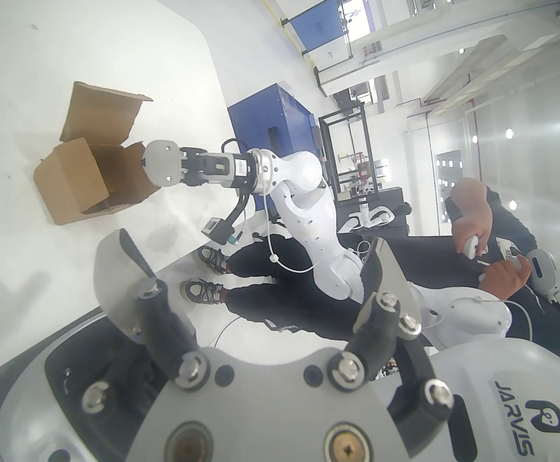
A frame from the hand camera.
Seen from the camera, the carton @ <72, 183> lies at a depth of 22 centimeters.
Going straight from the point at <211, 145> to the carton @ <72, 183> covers 41 centimeters.
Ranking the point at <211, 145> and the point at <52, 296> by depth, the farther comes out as the point at <211, 145>.
